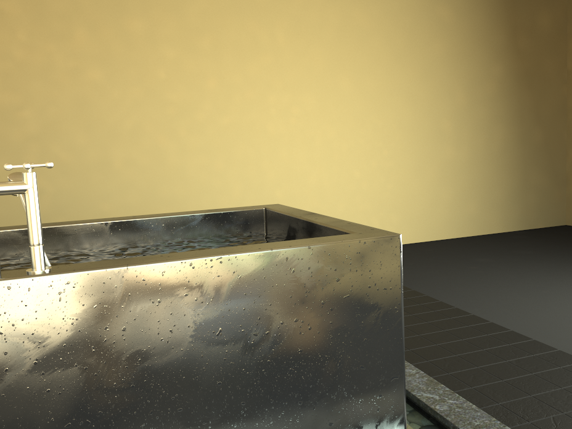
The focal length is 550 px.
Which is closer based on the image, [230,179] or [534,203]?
[230,179]

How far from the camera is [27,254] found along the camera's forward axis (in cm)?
209

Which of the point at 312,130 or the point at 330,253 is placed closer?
the point at 330,253

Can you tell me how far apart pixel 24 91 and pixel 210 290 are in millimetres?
3542

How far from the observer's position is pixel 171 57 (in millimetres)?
4508

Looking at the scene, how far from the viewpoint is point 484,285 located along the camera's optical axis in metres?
3.76

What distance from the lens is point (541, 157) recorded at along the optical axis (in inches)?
232

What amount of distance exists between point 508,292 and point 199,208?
100 inches

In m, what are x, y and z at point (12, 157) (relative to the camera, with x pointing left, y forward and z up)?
(2.10, 4.19, 0.44)

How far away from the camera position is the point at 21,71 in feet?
13.6

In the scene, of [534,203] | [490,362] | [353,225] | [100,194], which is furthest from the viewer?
[534,203]

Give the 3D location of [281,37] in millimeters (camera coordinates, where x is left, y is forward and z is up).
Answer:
(41, 4800, 1558)

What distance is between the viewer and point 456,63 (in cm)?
543

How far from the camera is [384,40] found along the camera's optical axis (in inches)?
202

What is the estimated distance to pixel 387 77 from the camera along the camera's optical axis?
17.0 ft

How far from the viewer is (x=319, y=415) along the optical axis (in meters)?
1.48

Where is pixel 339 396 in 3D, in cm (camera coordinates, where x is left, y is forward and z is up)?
(-15, 149, -49)

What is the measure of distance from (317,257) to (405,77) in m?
4.21

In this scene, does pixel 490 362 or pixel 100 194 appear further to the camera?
pixel 100 194

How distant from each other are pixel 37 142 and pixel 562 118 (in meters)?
5.25

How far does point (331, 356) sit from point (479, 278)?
2.80 meters

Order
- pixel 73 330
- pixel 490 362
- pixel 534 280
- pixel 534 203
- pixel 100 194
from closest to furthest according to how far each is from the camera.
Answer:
pixel 73 330 < pixel 490 362 < pixel 534 280 < pixel 100 194 < pixel 534 203

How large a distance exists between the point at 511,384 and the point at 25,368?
6.04ft
